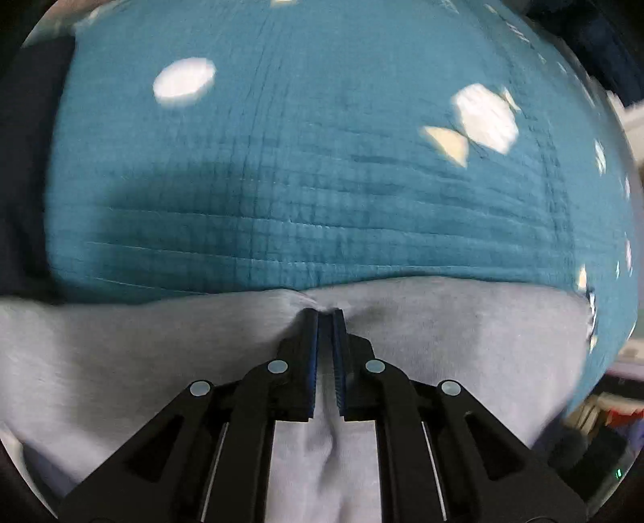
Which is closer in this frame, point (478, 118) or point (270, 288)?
point (270, 288)

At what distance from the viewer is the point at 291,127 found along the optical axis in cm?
13.2

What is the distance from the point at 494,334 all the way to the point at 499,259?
58mm

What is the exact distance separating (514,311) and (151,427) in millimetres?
213

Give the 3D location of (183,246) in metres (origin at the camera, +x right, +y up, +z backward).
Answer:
(-0.073, 0.008, -0.116)

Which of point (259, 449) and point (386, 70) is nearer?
point (259, 449)

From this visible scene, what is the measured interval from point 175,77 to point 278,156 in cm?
11.2

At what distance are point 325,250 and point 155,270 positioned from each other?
0.309ft

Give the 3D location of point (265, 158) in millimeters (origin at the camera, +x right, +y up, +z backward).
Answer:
(-32, 57, -128)

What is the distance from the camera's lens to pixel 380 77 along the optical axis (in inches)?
5.85

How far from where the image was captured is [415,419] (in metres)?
0.054

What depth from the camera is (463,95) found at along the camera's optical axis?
0.163 metres

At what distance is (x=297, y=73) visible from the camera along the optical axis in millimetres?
136

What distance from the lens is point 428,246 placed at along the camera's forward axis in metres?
0.141

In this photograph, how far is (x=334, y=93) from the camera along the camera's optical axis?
13.9 cm

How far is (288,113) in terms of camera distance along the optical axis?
133 mm
